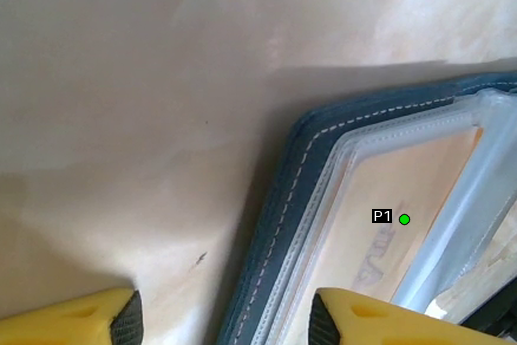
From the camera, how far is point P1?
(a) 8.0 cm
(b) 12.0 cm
b
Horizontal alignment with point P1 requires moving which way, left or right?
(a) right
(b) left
a
